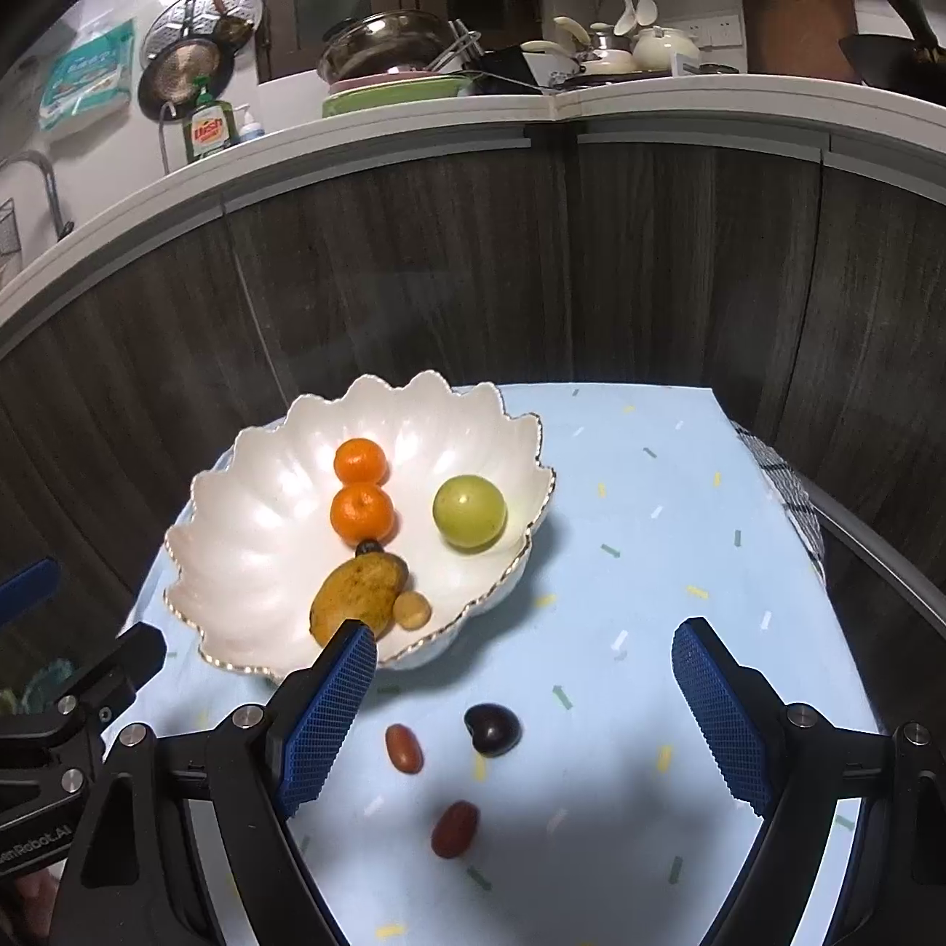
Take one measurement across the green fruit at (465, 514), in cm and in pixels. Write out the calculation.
Physical span ~ 4.8 cm
Edges: (437, 528), (504, 497)
Span in pixels = sqrt((504 - 437)**2 + (528 - 497)**2) = 74 px
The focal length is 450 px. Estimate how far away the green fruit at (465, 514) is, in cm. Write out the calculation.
Distance = focal length * physical span / span in pixels = 450 * 4.8 / 74 = 29.2 cm
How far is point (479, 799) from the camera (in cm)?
19.2
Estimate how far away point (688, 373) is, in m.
0.497
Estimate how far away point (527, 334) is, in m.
0.648
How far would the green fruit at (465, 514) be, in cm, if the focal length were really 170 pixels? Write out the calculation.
Distance = focal length * physical span / span in pixels = 170 * 4.8 / 74 = 11.0 cm
